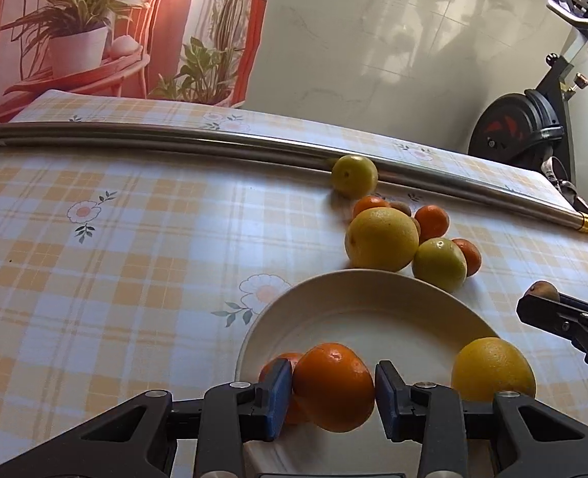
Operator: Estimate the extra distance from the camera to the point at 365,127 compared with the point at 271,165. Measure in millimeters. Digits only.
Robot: 1150
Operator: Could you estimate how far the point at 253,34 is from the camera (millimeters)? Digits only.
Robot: 1108
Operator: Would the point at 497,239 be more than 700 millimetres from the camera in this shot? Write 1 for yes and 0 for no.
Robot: 0
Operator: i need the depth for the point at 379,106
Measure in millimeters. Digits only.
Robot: 1502
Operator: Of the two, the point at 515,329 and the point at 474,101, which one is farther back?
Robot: point at 474,101
